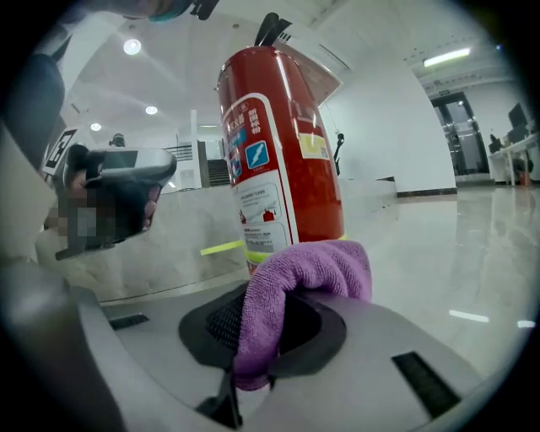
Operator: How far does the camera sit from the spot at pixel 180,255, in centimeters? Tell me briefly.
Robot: Close to 34.4 centimetres.
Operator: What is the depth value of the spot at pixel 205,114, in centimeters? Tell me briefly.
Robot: Depth: 502.8 centimetres.
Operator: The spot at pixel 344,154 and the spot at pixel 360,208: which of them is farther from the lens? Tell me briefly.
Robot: The spot at pixel 344,154 is further.
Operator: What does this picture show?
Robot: A wide-angle view shows a purple cloth draped over part of a grey device, with a red fire extinguisher standing behind it in a bright indoor space.
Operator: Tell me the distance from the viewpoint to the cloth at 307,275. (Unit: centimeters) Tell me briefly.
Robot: Approximately 7.9 centimetres.
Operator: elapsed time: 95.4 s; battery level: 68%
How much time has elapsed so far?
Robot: The elapsed time is 95.4 s.
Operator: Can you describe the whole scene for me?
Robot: A purple cloth lies over a dark opening on a grey surface in the foreground, and a red fire extinguisher with printed labels stands just behind it. Around them is a bright room with white walls, a shiny pale floor and ceiling lights. A doorway and a desk can be seen in the background on the right.
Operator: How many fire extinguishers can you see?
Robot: Just one.
